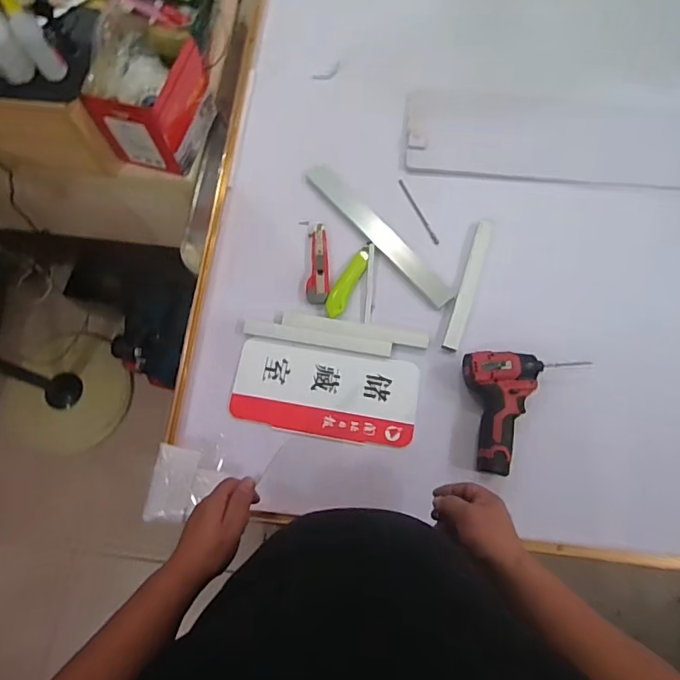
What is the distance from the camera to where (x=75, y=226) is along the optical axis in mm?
1230

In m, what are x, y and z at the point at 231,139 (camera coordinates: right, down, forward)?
(-0.215, -0.395, 0.967)

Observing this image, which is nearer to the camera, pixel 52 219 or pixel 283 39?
pixel 283 39

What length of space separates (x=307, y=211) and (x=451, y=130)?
1.811 ft

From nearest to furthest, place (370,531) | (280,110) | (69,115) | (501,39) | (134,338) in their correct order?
1. (370,531)
2. (69,115)
3. (280,110)
4. (501,39)
5. (134,338)

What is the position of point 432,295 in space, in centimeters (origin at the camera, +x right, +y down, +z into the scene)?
(16.0, -7.8, 85.7)

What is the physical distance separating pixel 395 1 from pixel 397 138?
1.386ft

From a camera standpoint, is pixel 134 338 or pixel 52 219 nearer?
pixel 52 219

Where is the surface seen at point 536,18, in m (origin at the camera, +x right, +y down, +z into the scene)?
(0.449, -0.736, 1.128)

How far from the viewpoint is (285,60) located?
1.025 meters

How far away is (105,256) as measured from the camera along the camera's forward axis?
5.103ft

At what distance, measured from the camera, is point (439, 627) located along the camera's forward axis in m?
0.469

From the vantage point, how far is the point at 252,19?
1.080 meters

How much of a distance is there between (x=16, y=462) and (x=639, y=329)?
1.802 metres

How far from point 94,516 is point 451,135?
60.55 inches

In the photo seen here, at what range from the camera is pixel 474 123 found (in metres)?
1.225

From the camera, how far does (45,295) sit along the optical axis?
1.652 metres

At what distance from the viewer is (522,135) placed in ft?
3.936

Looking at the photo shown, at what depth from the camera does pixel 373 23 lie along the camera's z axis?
1098 millimetres

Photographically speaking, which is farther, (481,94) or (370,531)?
(481,94)

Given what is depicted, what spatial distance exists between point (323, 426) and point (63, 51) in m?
0.729

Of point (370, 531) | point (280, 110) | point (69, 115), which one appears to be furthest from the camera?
point (280, 110)

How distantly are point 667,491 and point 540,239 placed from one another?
1.601 ft
